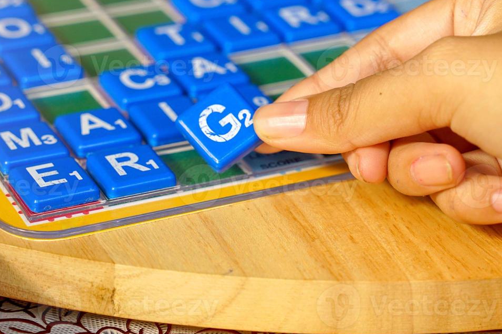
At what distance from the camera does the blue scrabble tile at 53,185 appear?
about 29.9 centimetres
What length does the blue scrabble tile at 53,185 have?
about 1.9 centimetres
